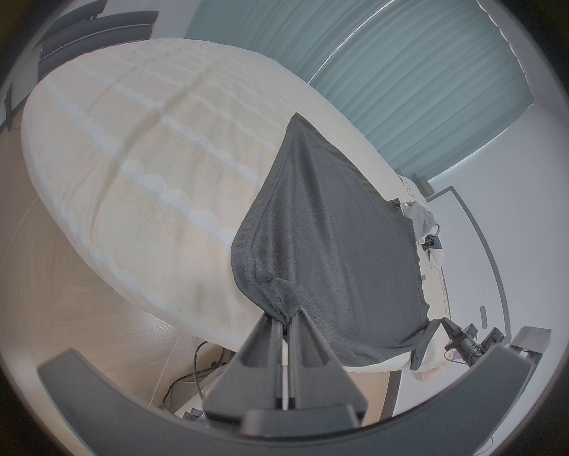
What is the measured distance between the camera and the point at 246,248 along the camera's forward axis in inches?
4.96

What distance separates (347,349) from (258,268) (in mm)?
148

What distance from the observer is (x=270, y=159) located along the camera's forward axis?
200 mm

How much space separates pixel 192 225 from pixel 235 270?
0.050 m

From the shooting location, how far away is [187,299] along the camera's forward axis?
3.77 inches

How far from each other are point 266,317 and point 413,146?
2050 mm

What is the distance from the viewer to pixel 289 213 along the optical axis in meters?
0.172

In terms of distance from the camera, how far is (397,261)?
1.071ft

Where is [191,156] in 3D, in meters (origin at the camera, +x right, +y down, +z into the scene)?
(-0.094, -0.073, 0.134)

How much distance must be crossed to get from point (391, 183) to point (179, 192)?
956mm

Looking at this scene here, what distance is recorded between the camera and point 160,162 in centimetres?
11.2

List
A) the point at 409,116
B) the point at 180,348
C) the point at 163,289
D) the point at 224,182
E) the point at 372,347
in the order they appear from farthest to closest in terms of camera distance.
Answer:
the point at 409,116 > the point at 180,348 > the point at 372,347 > the point at 224,182 > the point at 163,289

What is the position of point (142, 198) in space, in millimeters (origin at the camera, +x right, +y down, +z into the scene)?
(-112, -24, 95)

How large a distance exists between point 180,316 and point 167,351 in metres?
0.449

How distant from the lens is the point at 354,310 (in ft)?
0.574

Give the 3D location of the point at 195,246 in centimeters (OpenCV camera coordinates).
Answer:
(-6.8, 1.4, 10.8)

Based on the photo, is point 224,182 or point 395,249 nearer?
point 224,182

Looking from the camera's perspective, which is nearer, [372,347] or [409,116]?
[372,347]

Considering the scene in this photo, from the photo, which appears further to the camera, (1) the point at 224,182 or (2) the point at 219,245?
(1) the point at 224,182

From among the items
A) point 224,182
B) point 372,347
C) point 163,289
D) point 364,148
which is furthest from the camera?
point 364,148

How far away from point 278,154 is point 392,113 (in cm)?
170.3

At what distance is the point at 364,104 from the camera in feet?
3.658

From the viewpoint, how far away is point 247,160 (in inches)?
6.93
